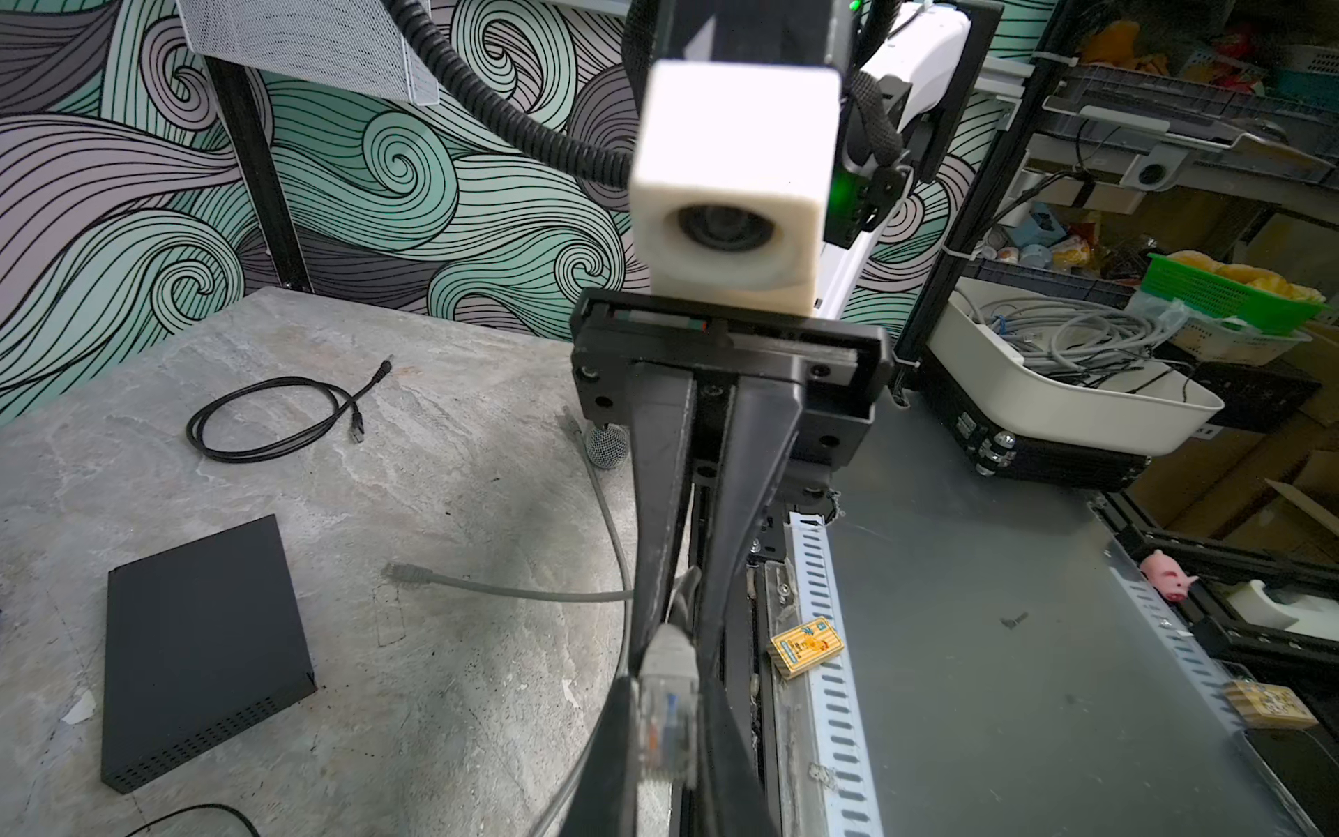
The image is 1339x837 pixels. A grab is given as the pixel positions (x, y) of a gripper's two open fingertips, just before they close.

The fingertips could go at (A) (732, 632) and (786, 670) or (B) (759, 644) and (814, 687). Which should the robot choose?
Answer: B

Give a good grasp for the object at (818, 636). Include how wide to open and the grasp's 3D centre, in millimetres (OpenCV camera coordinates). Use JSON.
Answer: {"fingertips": [[785, 626], [822, 683]], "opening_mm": 51, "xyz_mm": [122, 178, 401]}

